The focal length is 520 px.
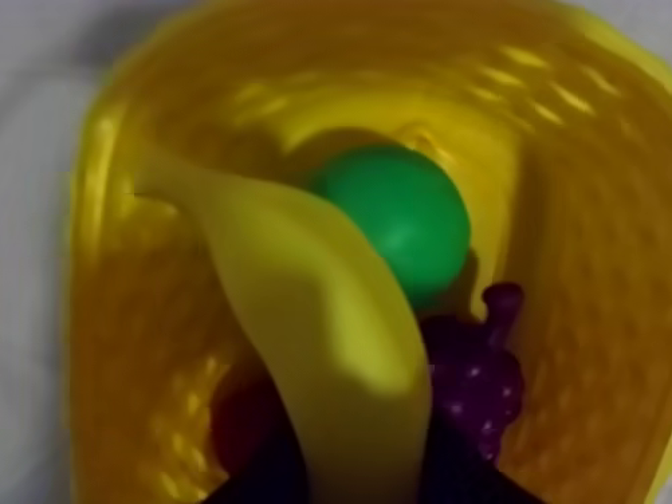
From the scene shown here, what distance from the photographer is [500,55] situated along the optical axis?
0.155 meters

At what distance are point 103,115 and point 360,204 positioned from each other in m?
0.086

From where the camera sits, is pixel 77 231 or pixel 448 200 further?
pixel 448 200

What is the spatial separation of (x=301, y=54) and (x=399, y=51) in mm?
33

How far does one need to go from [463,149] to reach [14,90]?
0.254 metres

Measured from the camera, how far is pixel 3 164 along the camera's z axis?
0.862 ft

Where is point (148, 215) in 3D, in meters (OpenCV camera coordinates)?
(-0.062, -0.012, 0.164)

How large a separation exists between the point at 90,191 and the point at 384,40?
104 mm

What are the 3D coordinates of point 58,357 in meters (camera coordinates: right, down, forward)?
(-0.169, 0.063, 0.279)

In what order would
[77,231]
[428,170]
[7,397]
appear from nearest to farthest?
[77,231]
[428,170]
[7,397]

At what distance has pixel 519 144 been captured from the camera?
7.51 inches

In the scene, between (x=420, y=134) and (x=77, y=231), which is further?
(x=420, y=134)

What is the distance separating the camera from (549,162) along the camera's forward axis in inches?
7.32

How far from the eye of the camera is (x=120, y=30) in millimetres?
239

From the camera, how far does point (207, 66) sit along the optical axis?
156 millimetres

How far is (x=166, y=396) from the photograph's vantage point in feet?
0.654

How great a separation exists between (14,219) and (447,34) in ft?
0.854

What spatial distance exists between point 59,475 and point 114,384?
0.647 feet

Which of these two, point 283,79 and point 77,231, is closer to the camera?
point 77,231

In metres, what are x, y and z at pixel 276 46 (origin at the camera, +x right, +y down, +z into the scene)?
(-0.019, -0.067, 0.159)

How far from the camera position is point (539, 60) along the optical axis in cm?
14.8

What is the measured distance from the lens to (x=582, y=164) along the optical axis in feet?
0.568

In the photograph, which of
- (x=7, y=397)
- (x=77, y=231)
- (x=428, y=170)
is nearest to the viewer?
(x=77, y=231)
